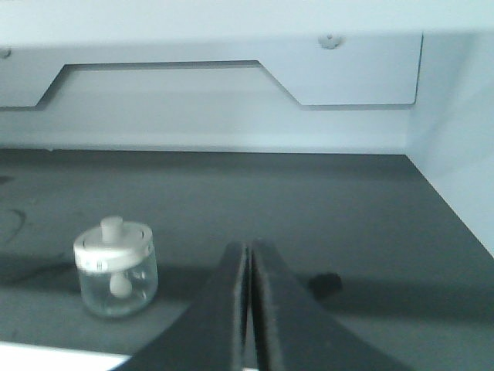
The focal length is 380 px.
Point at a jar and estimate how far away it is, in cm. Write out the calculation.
Position in the image: (116, 258)
Edges: (109, 217), (124, 315)
Size in pixels = sqrt((124 - 109)^2 + (315 - 217)^2) = 99 px
True size ≈ 10.8 cm
Distance from the camera = focal length * true size / size in pixels = 380 * 10.8 / 99 = 41.5 cm
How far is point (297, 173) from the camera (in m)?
0.86
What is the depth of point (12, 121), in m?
1.12
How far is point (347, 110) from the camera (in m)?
0.95
